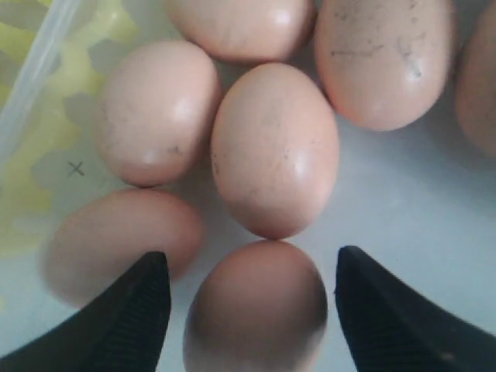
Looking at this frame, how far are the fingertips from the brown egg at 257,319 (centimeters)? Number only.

2.1

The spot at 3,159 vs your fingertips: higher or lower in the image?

higher

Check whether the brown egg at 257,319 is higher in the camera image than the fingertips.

no

